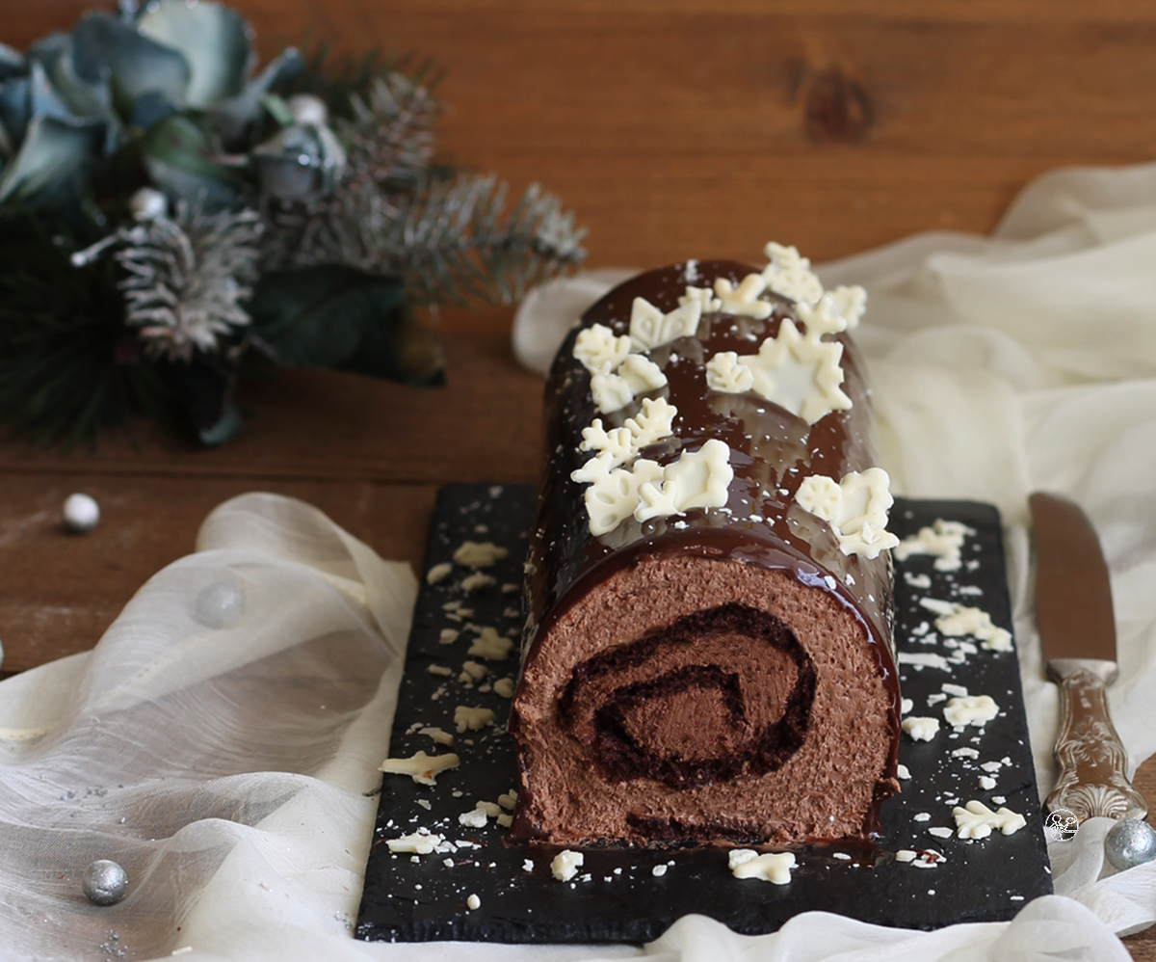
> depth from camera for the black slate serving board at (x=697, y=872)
0.511 m.
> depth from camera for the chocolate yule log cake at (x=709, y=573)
0.499 m.
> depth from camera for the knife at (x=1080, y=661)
0.577 m.
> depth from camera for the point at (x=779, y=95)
0.778 m.
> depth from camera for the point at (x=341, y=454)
0.699 m.
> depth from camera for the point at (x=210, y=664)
0.576 m.
